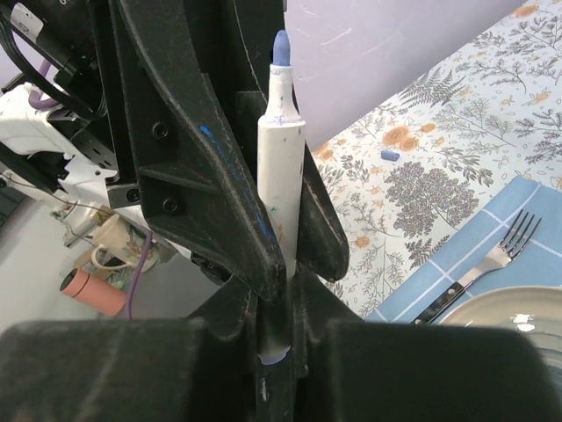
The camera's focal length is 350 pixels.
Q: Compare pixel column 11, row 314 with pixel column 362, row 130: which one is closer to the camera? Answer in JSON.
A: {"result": "pixel column 362, row 130"}
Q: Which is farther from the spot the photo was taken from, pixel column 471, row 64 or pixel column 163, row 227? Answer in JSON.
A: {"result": "pixel column 471, row 64"}
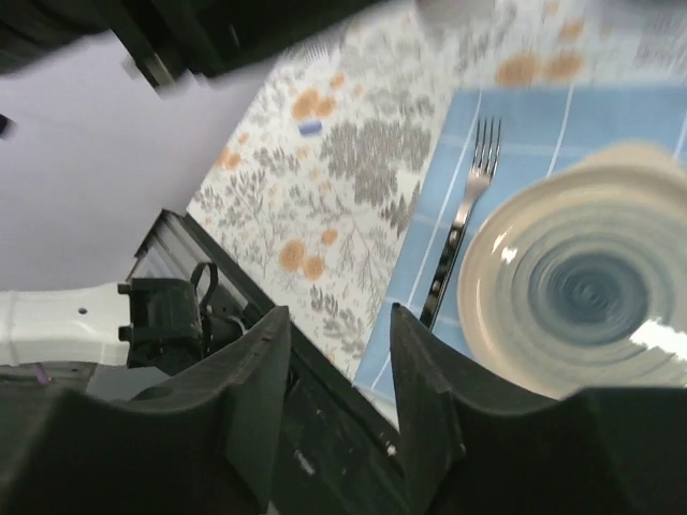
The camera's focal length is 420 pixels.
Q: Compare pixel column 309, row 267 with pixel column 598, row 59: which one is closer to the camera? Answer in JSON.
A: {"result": "pixel column 598, row 59"}
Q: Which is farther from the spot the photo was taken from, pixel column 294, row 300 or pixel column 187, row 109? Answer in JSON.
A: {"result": "pixel column 187, row 109"}
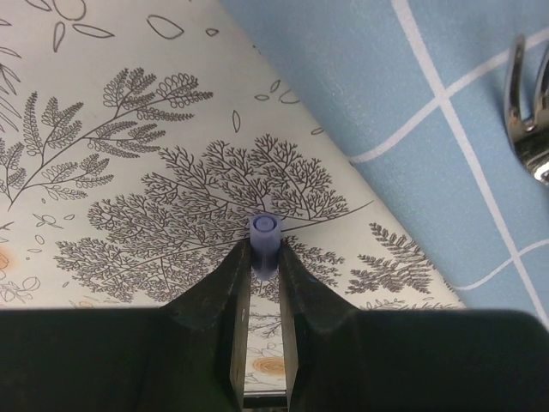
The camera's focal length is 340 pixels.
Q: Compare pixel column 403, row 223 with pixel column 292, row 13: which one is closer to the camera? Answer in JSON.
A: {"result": "pixel column 292, row 13"}
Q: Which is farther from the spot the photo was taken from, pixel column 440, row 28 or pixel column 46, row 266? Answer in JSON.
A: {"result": "pixel column 46, row 266"}
